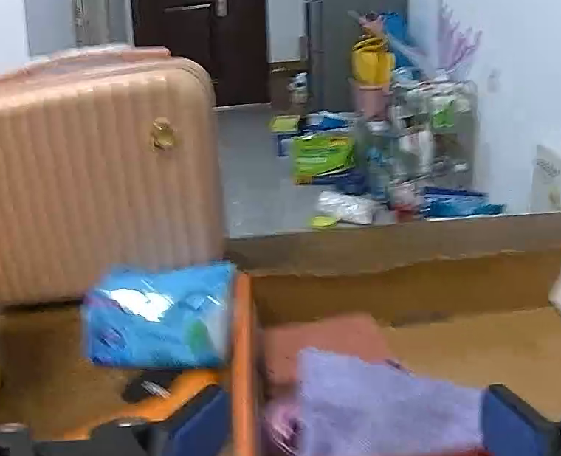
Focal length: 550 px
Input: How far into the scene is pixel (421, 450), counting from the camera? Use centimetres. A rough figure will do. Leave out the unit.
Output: 31
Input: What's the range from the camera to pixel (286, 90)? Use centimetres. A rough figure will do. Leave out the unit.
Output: 461
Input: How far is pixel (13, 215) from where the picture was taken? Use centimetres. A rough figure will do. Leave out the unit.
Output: 53
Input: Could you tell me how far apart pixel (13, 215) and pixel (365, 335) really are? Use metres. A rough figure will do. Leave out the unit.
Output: 0.37
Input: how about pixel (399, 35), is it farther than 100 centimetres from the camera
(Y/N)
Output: Y.
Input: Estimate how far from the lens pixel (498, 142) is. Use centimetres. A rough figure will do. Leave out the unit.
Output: 188
